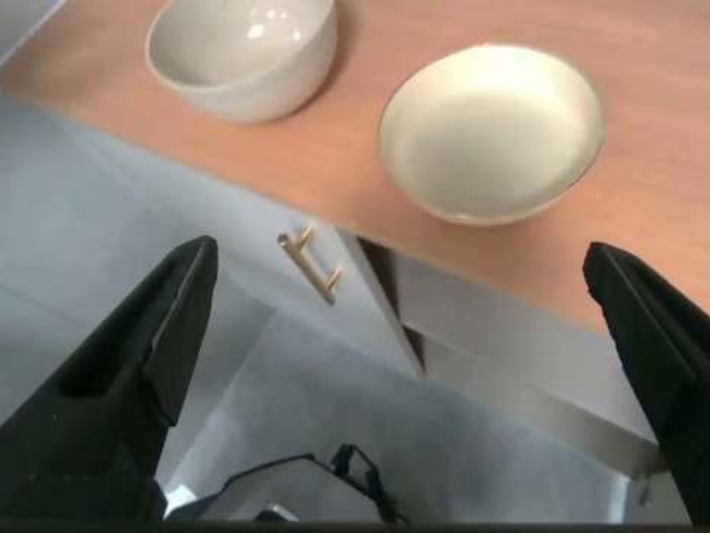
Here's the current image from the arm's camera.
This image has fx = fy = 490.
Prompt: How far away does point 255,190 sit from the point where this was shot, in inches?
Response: 15.8 inches

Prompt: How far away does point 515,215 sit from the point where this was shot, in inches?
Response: 11.4 inches

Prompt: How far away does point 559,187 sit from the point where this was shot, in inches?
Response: 11.7 inches

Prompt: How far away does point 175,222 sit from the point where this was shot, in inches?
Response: 33.0 inches

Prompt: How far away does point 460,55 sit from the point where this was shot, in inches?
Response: 13.9 inches

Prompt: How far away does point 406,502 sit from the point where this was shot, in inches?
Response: 37.1 inches

